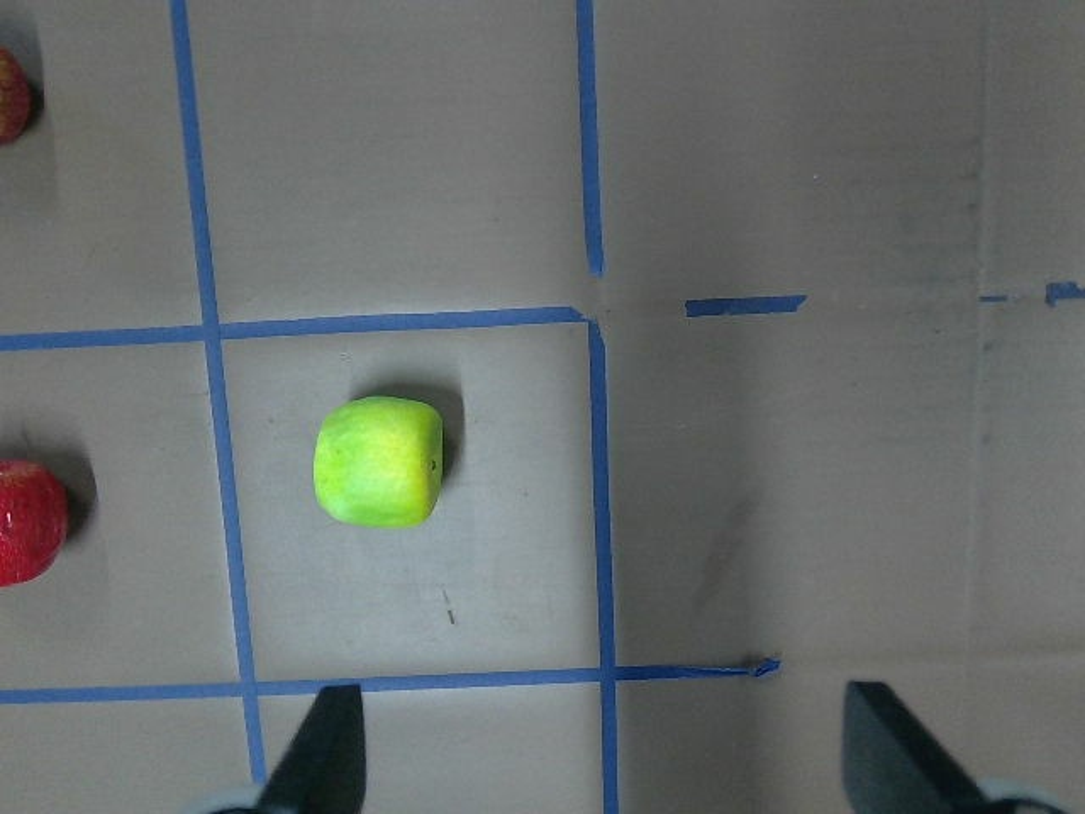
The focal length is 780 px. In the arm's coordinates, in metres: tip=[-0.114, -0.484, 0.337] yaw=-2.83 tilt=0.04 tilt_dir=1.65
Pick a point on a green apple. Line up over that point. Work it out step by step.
Green apple: at (380, 462)
Spot straight below the gripper: (571, 423)
Error right in the picture ~ -0.106 m
Error up in the picture ~ -0.010 m
Picture right, in the arm's axes = (cos(yaw), sin(yaw)) = (cos(-2.83), sin(-2.83)) = (-0.952, -0.307)
Picture up, in the arm's axes = (-sin(yaw), cos(yaw)) = (0.307, -0.952)
Move = error right * picture right + error up * picture up = -0.106 * (-0.952, -0.307) + (-0.010) * (0.307, -0.952) = (0.098, 0.042) m
Target = tip + move = (-0.114, -0.484) + (0.098, 0.042) = (-0.016, -0.442) m
Distance to move = sqrt(0.098**2 + 0.042**2) = 0.107 m
Lined up before the move (within 0.02 m)? 0.107 >= 0.02, so no
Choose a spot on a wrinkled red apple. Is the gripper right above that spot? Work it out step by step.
Wrinkled red apple: at (26, 523)
Spot straight below the gripper: (571, 423)
Error right in the picture ~ -0.321 m
Error up in the picture ~ -0.050 m
Picture right, in the arm's axes = (cos(yaw), sin(yaw)) = (cos(-2.83), sin(-2.83)) = (-0.952, -0.307)
Picture up, in the arm's axes = (-sin(yaw), cos(yaw)) = (0.307, -0.952)
Move = error right * picture right + error up * picture up = -0.321 * (-0.952, -0.307) + (-0.050) * (0.307, -0.952) = (0.290, 0.146) m
Target = tip + move = (-0.114, -0.484) + (0.290, 0.146) = (0.176, -0.338) m
Distance to move = sqrt(0.290**2 + 0.146**2) = 0.325 m
Lined up (within 0.02 m)? 0.325 >= 0.02, so no
